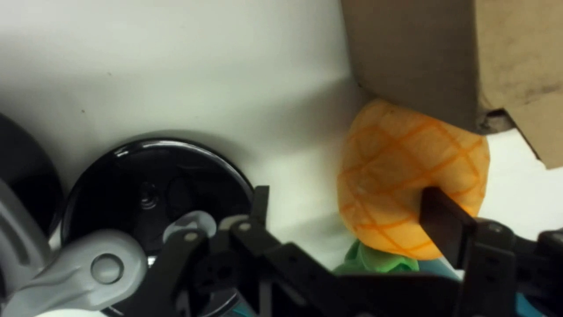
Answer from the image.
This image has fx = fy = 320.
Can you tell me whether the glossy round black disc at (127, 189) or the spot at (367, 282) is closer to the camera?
The spot at (367, 282)

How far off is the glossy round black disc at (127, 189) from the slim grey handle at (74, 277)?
5.6 centimetres

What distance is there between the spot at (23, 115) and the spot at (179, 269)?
14.0 centimetres

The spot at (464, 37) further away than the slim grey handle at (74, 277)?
No

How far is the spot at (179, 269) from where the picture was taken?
9.5 centimetres

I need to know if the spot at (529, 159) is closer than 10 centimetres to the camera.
No

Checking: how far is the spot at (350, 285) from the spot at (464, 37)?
7.6 centimetres

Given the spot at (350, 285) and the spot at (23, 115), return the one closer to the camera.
The spot at (350, 285)

